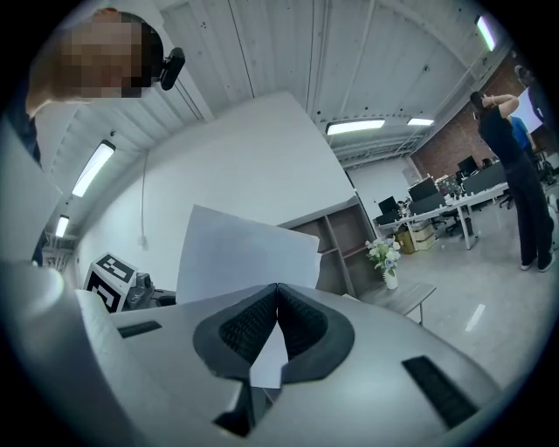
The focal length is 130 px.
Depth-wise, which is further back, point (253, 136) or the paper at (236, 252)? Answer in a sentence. Point (253, 136) lies farther out.
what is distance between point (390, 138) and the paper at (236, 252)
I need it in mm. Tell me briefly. ~4725 millimeters
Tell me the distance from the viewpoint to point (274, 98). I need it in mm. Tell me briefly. About 1212 millimeters.
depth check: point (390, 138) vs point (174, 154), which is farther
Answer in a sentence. Point (390, 138) lies farther out.
